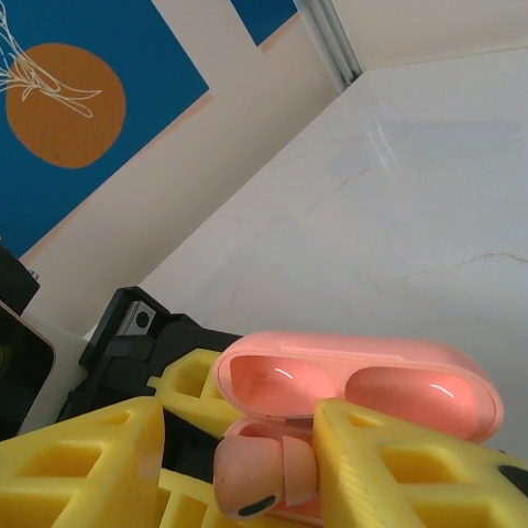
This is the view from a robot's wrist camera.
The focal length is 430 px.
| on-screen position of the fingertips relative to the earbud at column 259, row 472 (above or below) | above |
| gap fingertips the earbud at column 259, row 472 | 12mm |
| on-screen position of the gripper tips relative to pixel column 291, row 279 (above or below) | below |
